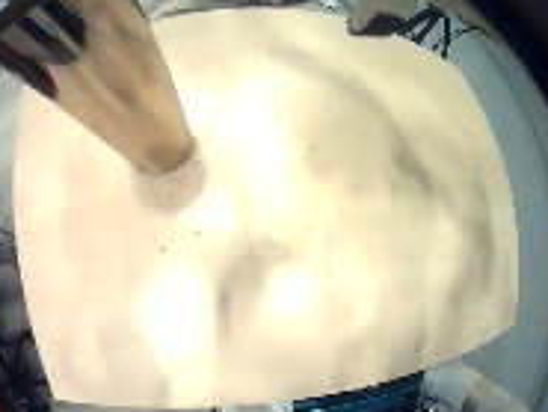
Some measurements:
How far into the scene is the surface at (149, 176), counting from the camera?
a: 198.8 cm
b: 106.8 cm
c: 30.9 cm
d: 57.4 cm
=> c
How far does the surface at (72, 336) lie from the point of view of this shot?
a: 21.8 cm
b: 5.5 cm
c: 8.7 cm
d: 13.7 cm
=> a
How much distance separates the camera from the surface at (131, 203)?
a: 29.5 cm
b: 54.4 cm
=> a
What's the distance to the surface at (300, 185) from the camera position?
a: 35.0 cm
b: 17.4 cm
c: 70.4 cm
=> a
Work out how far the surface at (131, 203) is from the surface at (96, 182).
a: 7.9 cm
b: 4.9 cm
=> a
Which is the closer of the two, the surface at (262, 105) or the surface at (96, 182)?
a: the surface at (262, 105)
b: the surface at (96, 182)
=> b
